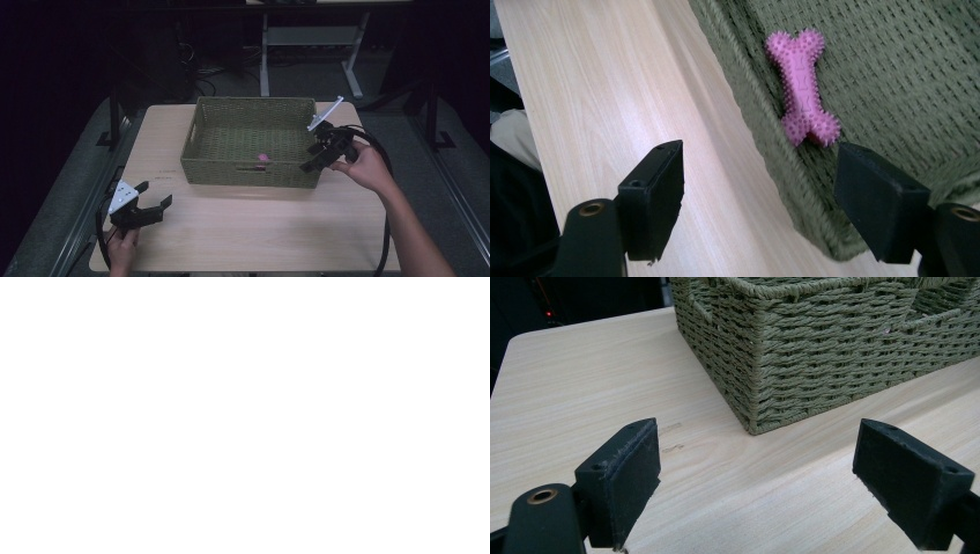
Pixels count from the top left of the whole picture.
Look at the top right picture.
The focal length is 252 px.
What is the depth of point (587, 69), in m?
0.302
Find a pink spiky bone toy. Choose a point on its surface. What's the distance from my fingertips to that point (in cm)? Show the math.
Where the fingertips would meet: pixel (754, 153), depth ≈ 11.2 cm
Pink spiky bone toy: pixel (802, 87), depth ≈ 23.0 cm
Ahead = object depth − fingertip depth = 23.0 − 11.2 = 11.8 cm
Right of the fingertips ≈ 5.3 cm
Down from the fingertips ≈ -5.3 cm
Total distance = √(ahead² + right² + down²) = √(11.8² + 5.3² + (-5.3)²) = 14.0 cm
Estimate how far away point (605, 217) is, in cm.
6.2
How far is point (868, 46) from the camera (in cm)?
26.3
